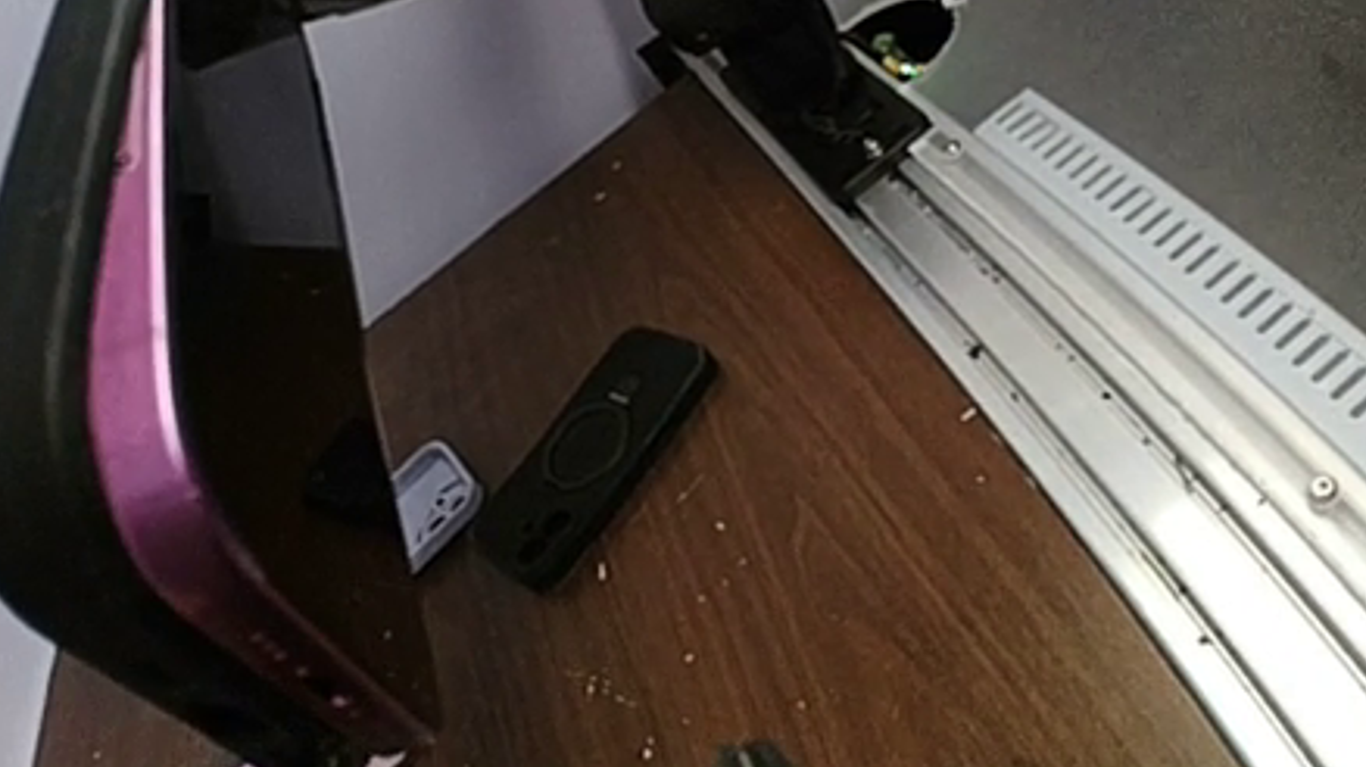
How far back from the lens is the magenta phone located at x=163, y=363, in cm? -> 7.3
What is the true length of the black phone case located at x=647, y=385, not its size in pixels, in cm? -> 14.8
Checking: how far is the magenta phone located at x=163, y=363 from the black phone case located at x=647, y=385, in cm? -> 47.1
